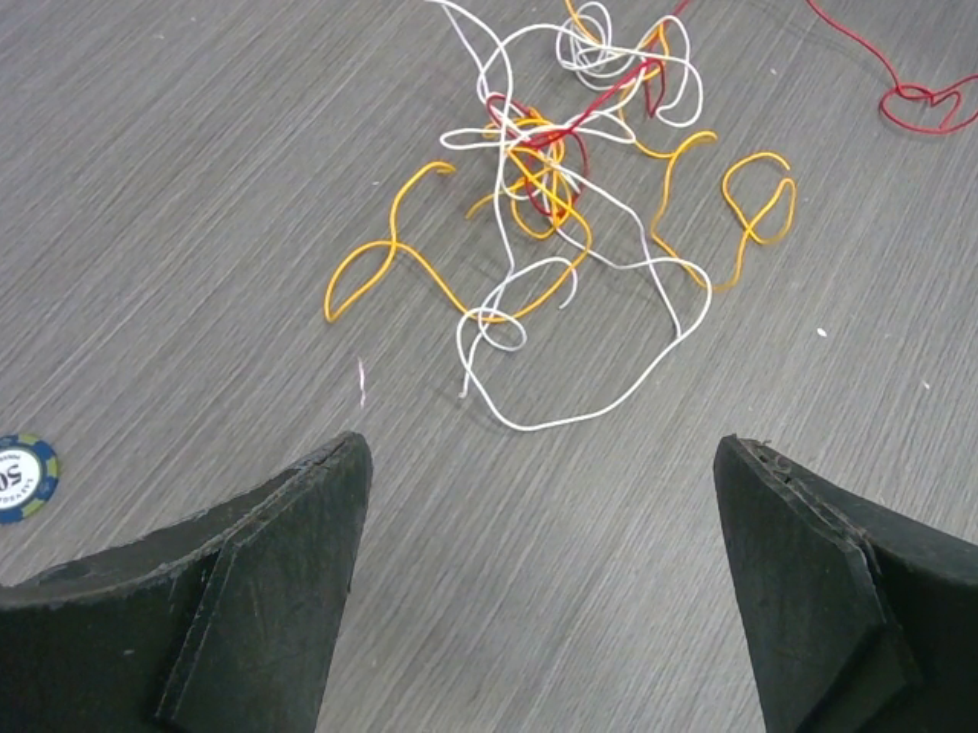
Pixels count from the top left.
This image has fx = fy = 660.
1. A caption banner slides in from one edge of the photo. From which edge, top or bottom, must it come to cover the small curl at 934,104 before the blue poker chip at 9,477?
top
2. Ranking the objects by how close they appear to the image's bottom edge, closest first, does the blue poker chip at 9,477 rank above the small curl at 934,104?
yes
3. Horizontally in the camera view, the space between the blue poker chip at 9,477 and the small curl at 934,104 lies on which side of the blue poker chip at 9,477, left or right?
right
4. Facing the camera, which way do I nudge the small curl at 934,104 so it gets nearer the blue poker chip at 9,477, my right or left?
right
